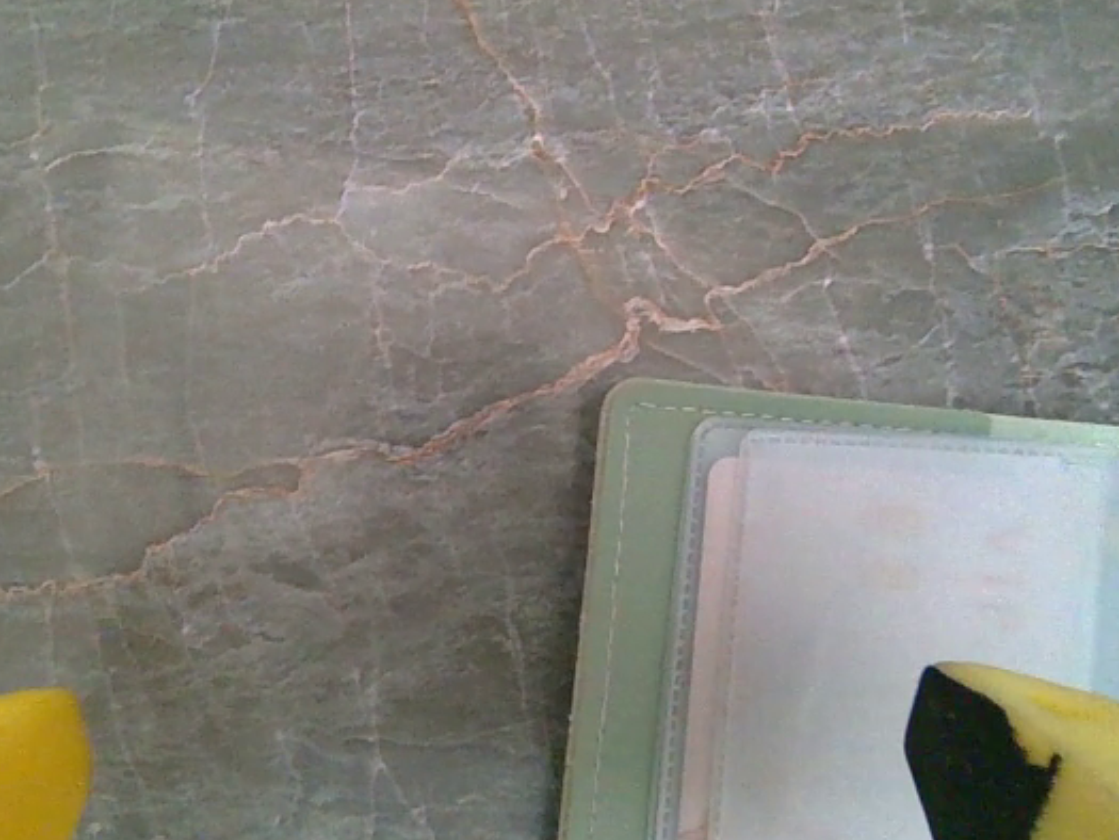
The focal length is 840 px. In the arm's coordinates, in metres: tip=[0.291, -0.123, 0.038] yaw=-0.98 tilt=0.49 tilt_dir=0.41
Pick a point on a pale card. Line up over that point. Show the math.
Pale card: pixel (900, 632)
Where the gripper would land: (478, 643)
Offset right in the picture ≈ 0.059 m
Offset up in the picture ≈ 0.001 m
Picture right, in the arm's axes = (cos(yaw), sin(yaw)) = (cos(-0.98), sin(-0.98)) = (0.557, -0.830)
Picture up, in the arm's axes = (-sin(yaw), cos(yaw)) = (0.830, 0.557)
Move = offset right × picture right + offset up × picture up = 0.059 × (0.557, -0.830) + 0.001 × (0.830, 0.557) = (0.034, -0.048) m
Target = tip + move = (0.291, -0.123) + (0.034, -0.048) = (0.325, -0.171) m
Distance to move = √(0.034² + (-0.048)²) = 0.059 m
Lined up before moving (within 0.02 m)? 0.059 ≥ 0.02, so no
